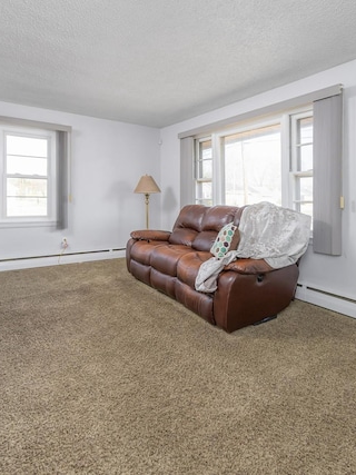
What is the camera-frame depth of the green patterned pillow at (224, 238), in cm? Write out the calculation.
Edges: (234, 223), (216, 258)
Real size across the view ≈ 37.0 cm
Apparent size = sqrt((234 - 216)^2 + (258 - 223)^2) = 39 px
Focal length ≈ 300 px
Depth = focal length * real size / apparent size = 300 * 37.0 / 39 = 284.6 cm
